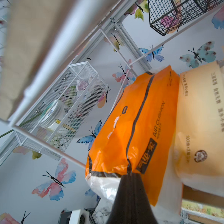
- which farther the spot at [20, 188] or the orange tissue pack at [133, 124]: the spot at [20, 188]
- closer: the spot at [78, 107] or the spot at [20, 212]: the spot at [78, 107]
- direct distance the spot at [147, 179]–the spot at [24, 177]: 536 millimetres
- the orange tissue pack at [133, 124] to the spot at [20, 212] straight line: 578 millimetres
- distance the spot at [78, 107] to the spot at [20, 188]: 351 millimetres
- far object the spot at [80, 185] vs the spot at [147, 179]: the spot at [80, 185]
